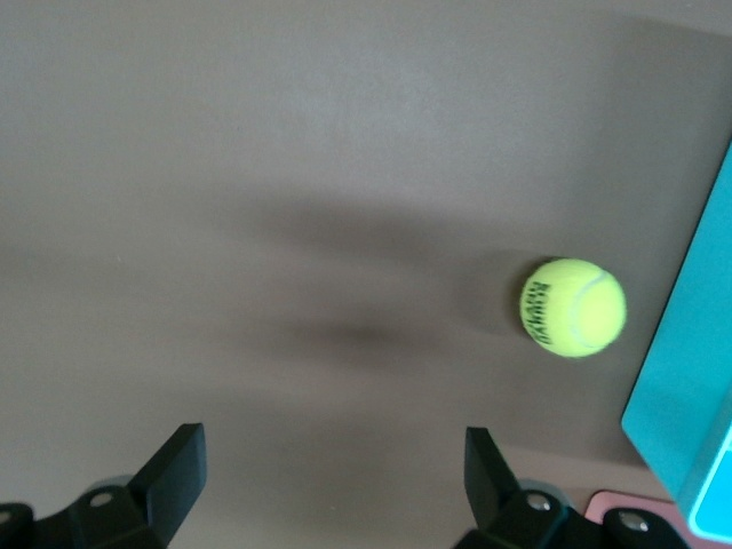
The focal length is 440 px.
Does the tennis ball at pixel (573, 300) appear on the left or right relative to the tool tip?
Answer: right
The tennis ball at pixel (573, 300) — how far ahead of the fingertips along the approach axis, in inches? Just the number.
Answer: 4.9
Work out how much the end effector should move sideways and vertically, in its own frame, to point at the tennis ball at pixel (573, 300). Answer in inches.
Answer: 5.7 to the right, 1.2 up
